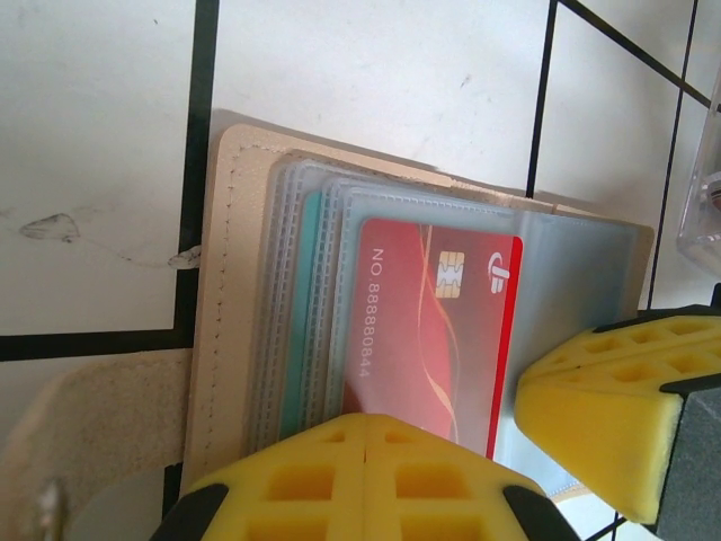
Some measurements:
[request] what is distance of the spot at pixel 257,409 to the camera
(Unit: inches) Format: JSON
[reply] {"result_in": 3.3}
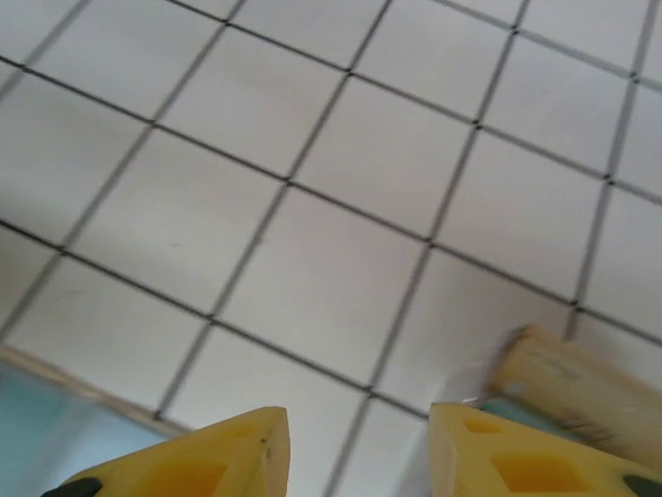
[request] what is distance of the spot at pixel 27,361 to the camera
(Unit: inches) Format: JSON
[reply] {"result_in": 10.2}
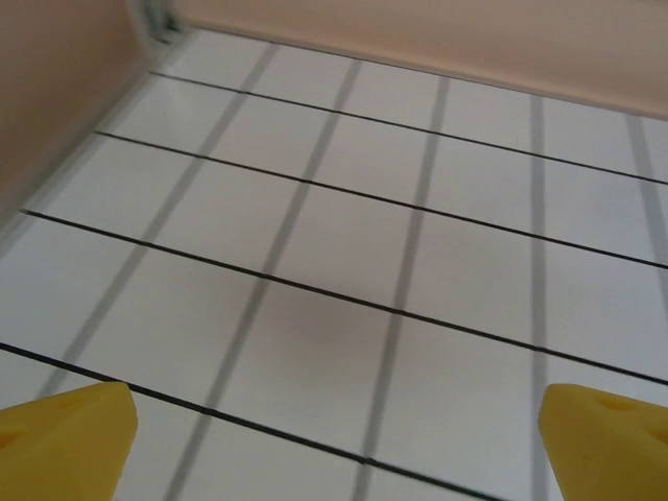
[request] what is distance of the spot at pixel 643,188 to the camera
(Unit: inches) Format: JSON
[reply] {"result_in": 14.5}
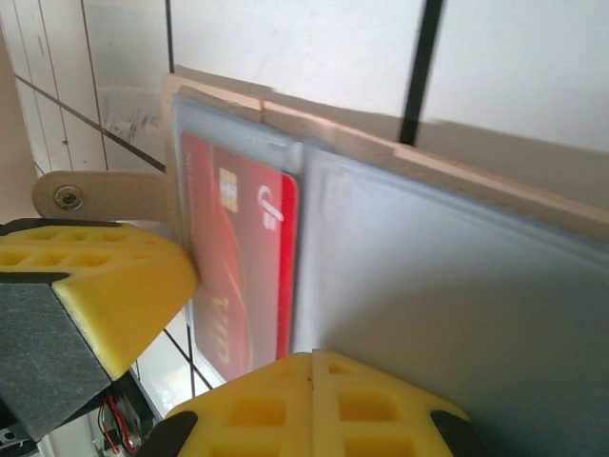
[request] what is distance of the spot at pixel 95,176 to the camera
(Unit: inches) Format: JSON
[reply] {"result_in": 5.7}
